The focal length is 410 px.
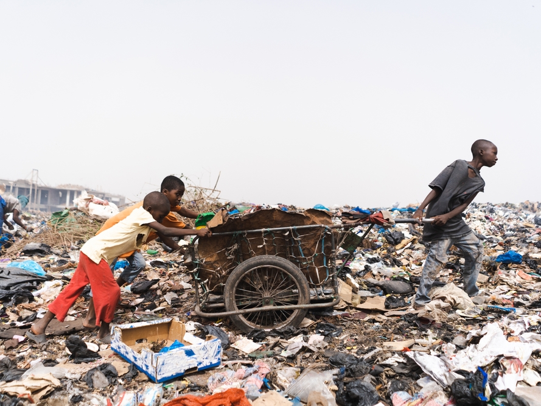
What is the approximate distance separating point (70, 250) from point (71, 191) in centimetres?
2815

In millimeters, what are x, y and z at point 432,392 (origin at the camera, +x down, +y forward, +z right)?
(1173, 2512, 1002)

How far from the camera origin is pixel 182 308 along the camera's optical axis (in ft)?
15.2

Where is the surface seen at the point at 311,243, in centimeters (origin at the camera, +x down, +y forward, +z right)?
(38, 379, 38)

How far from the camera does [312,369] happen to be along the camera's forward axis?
2.87 m

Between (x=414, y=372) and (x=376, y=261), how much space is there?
400cm

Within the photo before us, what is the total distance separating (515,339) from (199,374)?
2.37m

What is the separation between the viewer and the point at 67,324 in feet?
13.4

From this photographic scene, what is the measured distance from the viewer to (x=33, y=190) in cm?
3069

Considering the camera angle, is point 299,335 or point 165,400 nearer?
point 165,400

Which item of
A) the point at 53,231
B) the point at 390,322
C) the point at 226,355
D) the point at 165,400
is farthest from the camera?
the point at 53,231

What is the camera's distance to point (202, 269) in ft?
12.5

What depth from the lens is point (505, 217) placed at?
1144 cm

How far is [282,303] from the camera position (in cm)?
395

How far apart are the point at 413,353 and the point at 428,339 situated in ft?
1.98

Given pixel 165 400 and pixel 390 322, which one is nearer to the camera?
pixel 165 400

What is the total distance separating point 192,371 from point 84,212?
6493mm

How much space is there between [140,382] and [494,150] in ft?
12.8

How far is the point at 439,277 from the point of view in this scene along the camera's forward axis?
5.86 m

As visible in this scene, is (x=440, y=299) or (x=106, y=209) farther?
(x=106, y=209)

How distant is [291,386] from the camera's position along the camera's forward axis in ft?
8.74

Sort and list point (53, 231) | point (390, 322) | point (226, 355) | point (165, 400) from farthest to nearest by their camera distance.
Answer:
1. point (53, 231)
2. point (390, 322)
3. point (226, 355)
4. point (165, 400)

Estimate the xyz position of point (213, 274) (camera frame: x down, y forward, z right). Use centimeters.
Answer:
(68, 384, -54)
